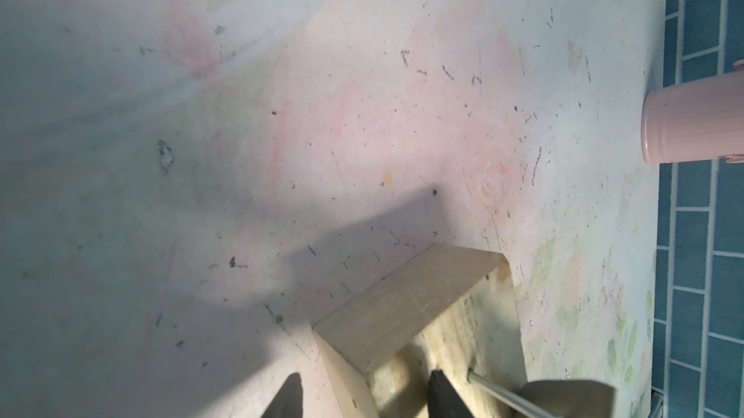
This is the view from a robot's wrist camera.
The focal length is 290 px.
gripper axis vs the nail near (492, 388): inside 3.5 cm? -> no
